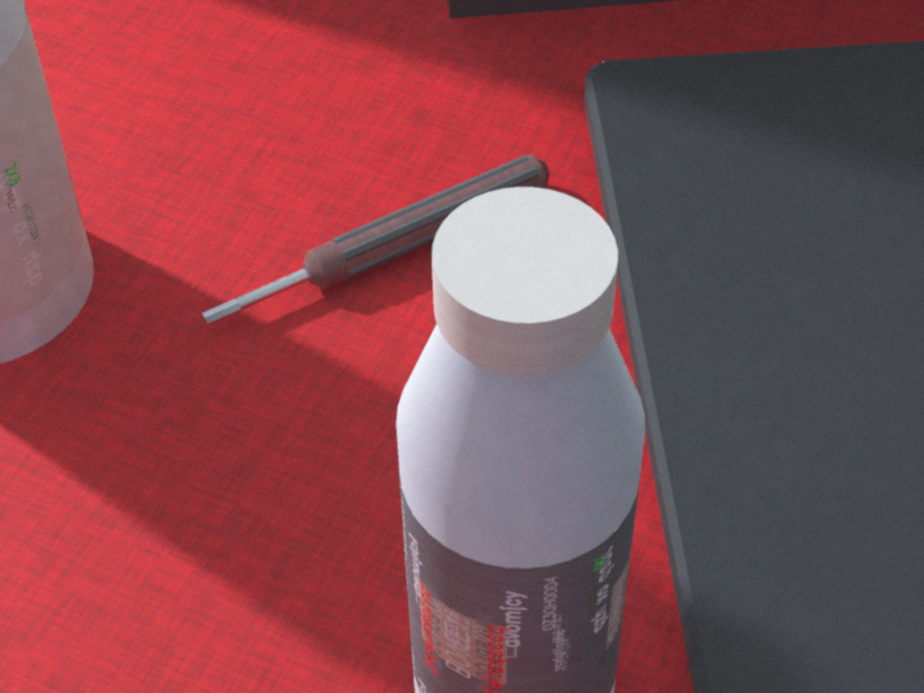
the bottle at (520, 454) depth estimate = 28 cm
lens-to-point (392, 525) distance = 41 cm
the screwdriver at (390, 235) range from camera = 46 cm
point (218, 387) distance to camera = 44 cm
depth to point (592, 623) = 32 cm
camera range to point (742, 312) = 44 cm
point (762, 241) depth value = 45 cm
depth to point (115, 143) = 50 cm
